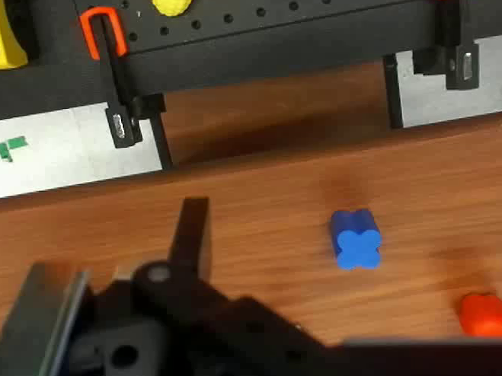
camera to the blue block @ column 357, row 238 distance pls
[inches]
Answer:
17.7
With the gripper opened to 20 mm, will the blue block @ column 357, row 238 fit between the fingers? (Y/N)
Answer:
N
